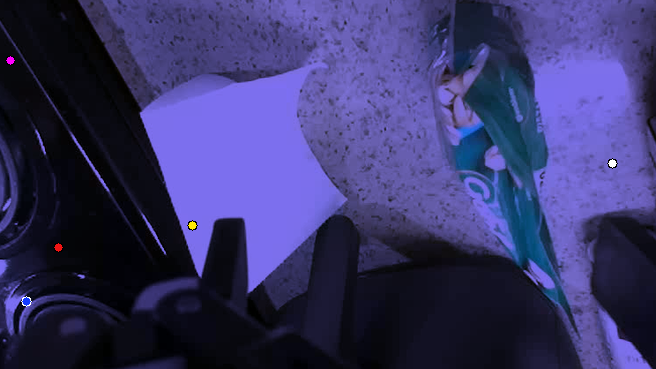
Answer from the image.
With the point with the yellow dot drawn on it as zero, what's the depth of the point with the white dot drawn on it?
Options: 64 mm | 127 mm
64 mm
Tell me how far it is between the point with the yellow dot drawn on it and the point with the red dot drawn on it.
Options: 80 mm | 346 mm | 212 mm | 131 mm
212 mm
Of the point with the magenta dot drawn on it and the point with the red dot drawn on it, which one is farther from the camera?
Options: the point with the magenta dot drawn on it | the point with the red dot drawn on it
the point with the red dot drawn on it
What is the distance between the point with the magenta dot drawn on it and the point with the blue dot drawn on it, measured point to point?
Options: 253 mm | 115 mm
253 mm
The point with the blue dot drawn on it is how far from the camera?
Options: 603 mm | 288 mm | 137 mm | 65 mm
603 mm
